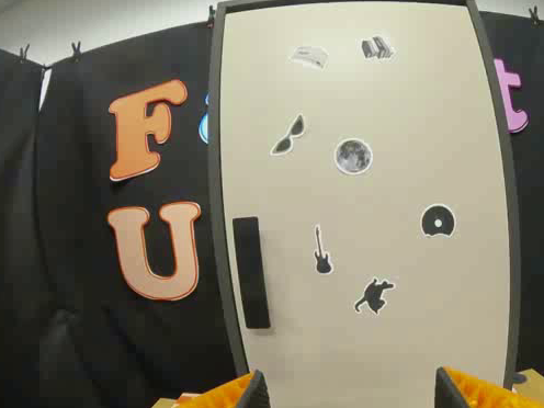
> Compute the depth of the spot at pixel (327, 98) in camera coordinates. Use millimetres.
Maybe 415mm.
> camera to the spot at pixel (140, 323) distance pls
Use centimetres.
Maybe 99.1cm.
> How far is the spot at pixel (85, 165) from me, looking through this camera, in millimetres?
That's 1063mm.
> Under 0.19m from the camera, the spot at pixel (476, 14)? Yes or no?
No.
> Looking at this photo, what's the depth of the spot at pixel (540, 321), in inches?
The depth is 31.8in.
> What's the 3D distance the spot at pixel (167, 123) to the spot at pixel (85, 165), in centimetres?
Approximately 32.7cm.
